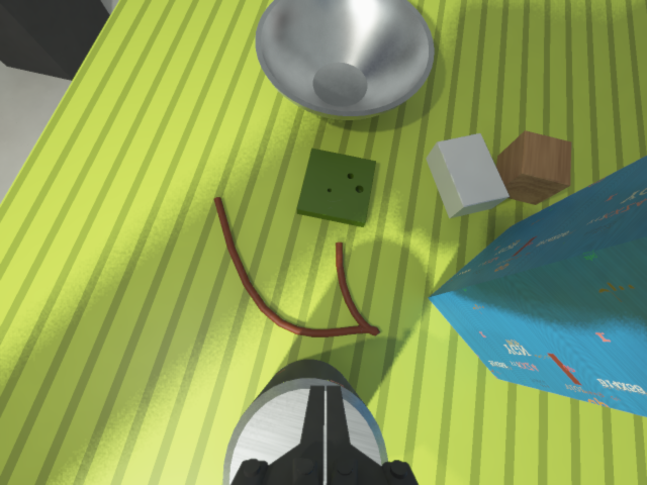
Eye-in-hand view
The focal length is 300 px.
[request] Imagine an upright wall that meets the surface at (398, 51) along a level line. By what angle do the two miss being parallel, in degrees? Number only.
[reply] 45
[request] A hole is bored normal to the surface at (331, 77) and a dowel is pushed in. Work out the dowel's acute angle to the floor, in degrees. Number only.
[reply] 90
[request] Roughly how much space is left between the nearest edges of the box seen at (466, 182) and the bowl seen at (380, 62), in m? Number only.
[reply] 0.05
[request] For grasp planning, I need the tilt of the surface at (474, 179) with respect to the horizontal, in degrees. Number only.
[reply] 0
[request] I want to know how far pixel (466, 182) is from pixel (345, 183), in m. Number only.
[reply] 0.11
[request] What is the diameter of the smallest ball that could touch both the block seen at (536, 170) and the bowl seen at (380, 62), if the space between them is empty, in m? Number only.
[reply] 0.10
